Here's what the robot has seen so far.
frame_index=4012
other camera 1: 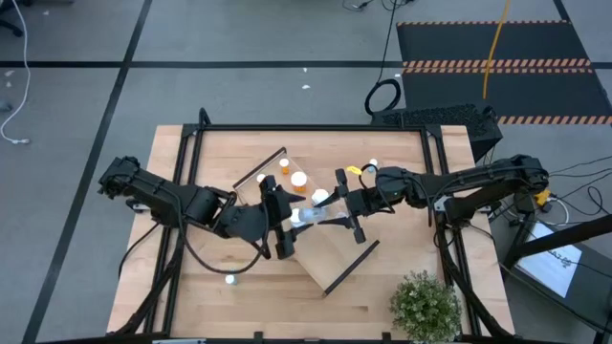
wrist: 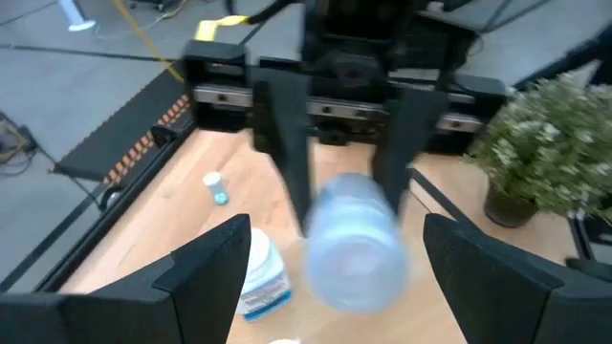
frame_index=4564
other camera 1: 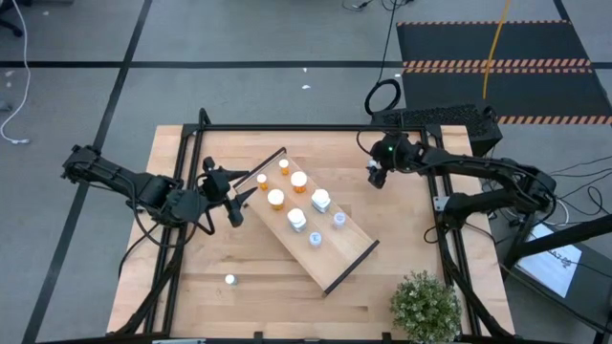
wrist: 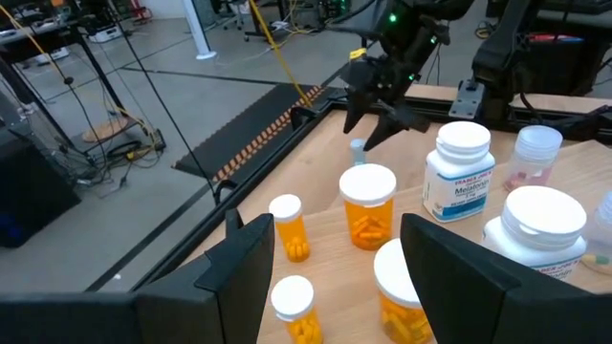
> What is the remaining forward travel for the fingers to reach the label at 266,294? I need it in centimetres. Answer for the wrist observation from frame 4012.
9.9 cm.
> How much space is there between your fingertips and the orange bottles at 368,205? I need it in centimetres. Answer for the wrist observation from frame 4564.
13.4 cm.
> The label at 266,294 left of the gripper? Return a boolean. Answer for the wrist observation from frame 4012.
True
